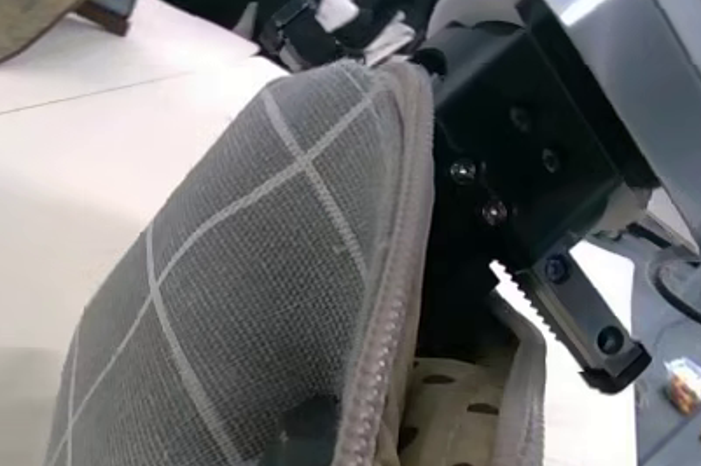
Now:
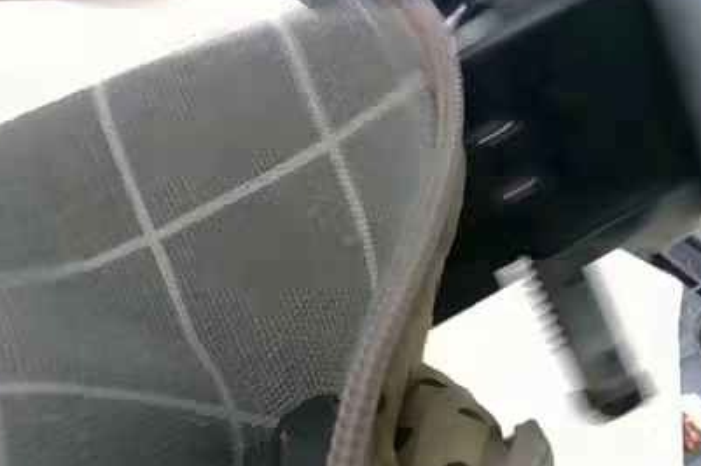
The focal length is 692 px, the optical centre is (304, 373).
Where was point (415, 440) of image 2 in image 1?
on the gripper
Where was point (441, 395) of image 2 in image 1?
on the gripper
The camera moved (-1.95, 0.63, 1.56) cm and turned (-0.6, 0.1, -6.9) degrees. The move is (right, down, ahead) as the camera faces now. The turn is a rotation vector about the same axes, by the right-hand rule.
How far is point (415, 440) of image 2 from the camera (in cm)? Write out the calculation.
In image 1: it moves with the camera, so can't triangulate
Depth by eye ≈ 7.3 cm
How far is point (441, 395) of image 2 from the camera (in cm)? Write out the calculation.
In image 1: it moves with the camera, so can't triangulate
Depth by eye ≈ 7.8 cm
